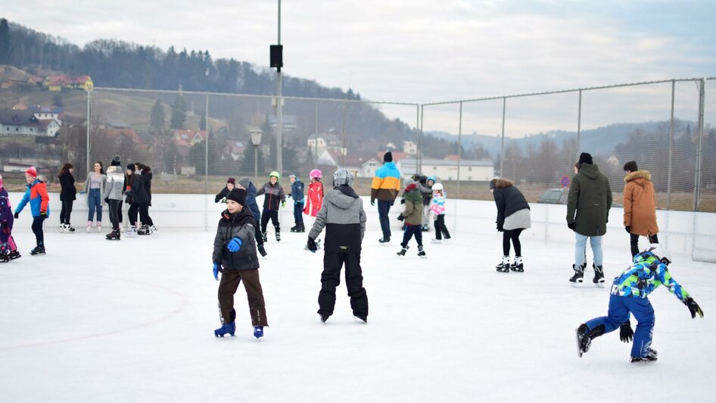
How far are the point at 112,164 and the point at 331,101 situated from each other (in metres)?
6.33

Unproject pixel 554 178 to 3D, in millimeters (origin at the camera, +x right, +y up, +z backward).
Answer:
(4478, 526, -18156)

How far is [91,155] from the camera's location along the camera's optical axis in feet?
64.2

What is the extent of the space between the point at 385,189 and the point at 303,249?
2.22m

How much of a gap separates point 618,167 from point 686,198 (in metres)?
1.59

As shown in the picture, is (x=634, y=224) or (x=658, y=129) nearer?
(x=634, y=224)

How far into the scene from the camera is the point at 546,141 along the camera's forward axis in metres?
18.6

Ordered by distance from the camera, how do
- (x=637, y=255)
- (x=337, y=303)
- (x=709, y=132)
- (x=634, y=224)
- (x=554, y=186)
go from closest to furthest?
(x=637, y=255)
(x=337, y=303)
(x=634, y=224)
(x=709, y=132)
(x=554, y=186)

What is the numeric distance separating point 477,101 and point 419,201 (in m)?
7.33

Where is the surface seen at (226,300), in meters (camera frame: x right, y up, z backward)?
(-1.21, -0.91, -7.35)

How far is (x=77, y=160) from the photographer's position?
1950 cm

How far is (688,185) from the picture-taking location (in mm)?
15305

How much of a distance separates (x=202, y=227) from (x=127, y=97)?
3.75 m

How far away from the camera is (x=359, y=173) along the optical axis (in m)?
21.7

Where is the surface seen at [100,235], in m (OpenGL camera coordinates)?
(-5.93, -0.78, -18.33)

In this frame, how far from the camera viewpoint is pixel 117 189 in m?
17.7

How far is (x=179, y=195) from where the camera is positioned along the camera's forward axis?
2006 centimetres

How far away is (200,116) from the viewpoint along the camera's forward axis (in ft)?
67.1

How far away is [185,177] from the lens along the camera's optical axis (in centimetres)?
2000

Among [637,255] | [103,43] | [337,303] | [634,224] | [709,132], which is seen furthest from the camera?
[103,43]

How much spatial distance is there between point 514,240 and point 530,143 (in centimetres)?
697

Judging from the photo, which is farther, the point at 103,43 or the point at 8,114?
the point at 103,43
